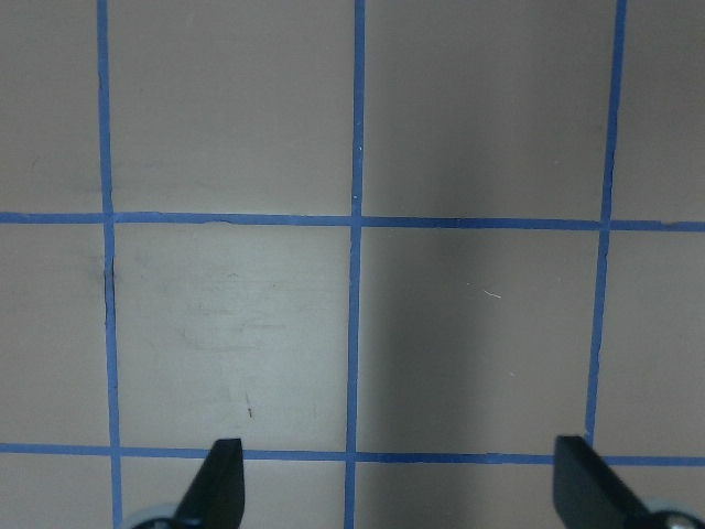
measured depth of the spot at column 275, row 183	49 centimetres
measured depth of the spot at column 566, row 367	51 centimetres
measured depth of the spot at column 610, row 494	11 centimetres
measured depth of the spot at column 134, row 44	48 centimetres
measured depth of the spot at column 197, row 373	51 centimetres
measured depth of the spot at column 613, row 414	51 centimetres
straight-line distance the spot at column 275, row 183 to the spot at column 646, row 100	36 centimetres
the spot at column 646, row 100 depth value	48 centimetres
